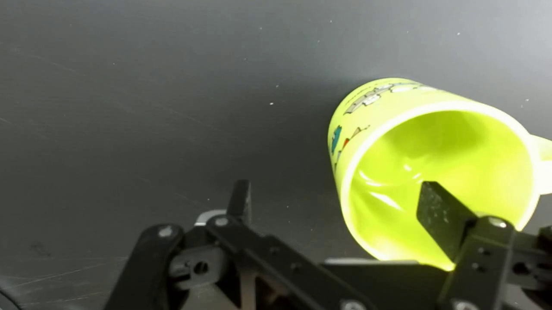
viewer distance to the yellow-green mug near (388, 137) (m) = 0.223
